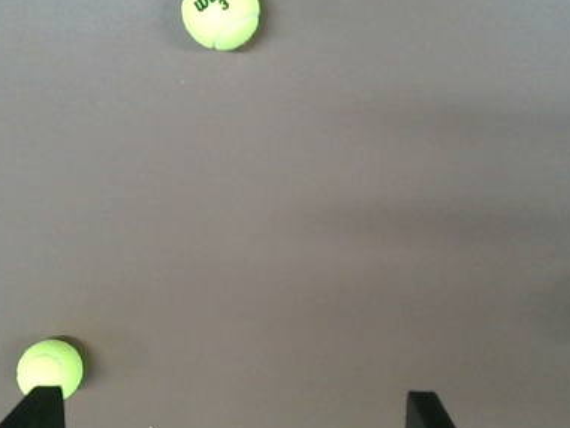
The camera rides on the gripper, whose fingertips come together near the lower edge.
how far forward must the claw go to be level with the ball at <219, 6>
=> 34.3 cm
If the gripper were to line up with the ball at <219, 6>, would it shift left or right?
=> left
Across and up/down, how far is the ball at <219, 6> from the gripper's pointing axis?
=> left by 3.5 cm; up by 19.9 cm
